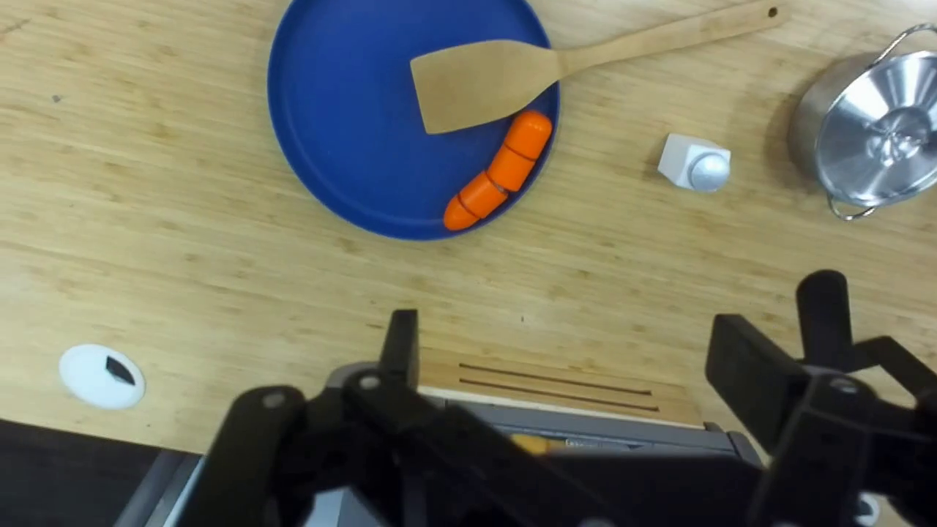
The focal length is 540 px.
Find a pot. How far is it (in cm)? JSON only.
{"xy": [864, 123], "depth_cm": 41.7}
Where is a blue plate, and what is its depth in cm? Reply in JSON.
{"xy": [385, 173], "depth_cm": 50.0}
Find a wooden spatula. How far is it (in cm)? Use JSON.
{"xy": [479, 79], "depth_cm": 42.6}
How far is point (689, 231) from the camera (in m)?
0.527
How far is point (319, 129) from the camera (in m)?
0.482
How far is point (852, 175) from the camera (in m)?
0.436
